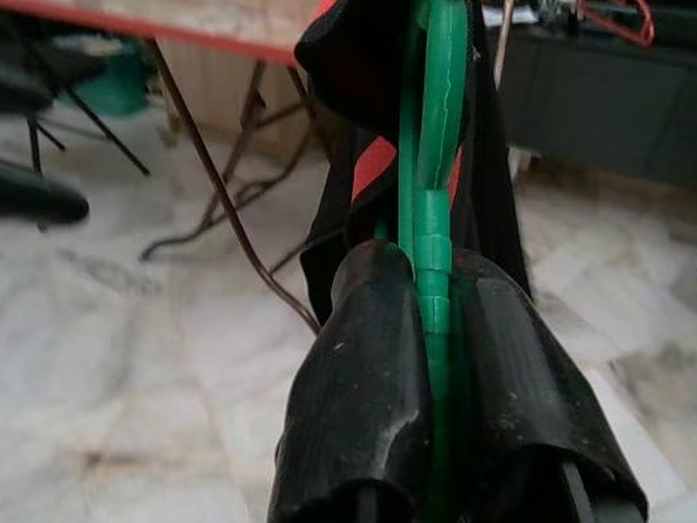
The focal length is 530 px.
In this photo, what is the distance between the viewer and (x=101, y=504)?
0.881m

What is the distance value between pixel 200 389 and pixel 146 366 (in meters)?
0.140

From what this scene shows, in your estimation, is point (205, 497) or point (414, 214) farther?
point (205, 497)

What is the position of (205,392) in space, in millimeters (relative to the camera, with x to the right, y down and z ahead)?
(-289, 266, 1066)

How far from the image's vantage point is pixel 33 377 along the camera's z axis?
1073 mm

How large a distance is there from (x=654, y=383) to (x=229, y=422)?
0.902 meters

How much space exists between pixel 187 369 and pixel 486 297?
1.124 m

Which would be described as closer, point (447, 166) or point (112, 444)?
point (447, 166)

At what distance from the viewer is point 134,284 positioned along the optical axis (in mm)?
1325

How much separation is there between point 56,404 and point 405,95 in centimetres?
113.6

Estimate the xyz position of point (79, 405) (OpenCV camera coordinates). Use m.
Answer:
(-0.523, 0.281, 1.027)

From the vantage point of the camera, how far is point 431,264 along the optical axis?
0.082m

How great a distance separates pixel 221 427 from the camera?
1.000 metres

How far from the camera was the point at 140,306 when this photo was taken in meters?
1.261

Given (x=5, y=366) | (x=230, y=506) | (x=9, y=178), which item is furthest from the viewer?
(x=5, y=366)

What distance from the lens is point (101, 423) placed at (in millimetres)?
998

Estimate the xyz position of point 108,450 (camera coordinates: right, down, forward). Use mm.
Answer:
(-437, 345, 956)

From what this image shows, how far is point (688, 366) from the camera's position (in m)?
1.158

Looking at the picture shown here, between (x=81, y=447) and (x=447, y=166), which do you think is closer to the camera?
(x=447, y=166)

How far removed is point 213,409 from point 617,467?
1.048m

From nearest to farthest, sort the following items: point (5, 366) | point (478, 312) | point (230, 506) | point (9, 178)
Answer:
point (478, 312) < point (9, 178) < point (230, 506) < point (5, 366)

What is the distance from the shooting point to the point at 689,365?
1161 mm

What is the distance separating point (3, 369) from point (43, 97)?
3.558 ft
